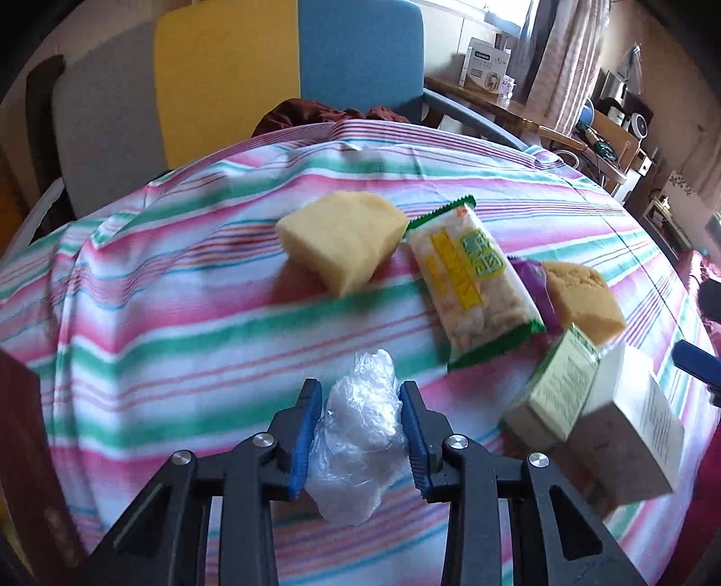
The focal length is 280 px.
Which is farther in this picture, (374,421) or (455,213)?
(455,213)

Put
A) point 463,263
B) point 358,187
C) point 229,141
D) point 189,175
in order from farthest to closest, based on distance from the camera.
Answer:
point 229,141
point 189,175
point 358,187
point 463,263

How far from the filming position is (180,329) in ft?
0.435

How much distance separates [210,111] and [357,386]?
754 millimetres

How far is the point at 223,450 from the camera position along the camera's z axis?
4.11 inches

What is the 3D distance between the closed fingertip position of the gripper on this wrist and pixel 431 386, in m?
0.037

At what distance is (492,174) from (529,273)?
0.713 ft

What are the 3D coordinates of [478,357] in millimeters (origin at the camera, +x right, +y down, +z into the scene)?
(63, 22, 134)

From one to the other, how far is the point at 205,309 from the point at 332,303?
75mm

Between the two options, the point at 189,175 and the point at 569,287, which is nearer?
the point at 569,287

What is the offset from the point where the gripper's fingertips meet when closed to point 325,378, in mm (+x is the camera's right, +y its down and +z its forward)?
(-16, -4, 1)

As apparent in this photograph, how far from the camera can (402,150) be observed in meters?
0.244

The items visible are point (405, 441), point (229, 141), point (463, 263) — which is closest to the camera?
point (405, 441)

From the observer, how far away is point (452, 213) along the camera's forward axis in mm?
167

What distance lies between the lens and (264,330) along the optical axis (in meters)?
0.141

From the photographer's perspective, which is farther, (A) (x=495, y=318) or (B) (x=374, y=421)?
(A) (x=495, y=318)

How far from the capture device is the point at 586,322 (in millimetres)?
139

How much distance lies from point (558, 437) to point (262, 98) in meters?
0.804

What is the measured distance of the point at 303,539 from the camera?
0.087 metres

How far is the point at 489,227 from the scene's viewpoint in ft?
0.716

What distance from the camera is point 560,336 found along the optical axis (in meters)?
0.133

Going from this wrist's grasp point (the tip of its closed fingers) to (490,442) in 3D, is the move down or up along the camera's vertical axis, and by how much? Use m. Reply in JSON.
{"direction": "down", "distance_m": 0.030}

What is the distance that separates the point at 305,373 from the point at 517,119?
2.843 ft

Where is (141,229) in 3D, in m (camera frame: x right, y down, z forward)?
(-0.185, -0.073, 0.174)

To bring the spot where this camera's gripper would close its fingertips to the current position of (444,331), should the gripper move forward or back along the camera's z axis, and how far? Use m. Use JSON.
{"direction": "forward", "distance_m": 0.023}

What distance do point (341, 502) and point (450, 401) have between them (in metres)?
0.076

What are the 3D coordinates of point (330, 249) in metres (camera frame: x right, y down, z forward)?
(-0.014, -0.032, 0.134)
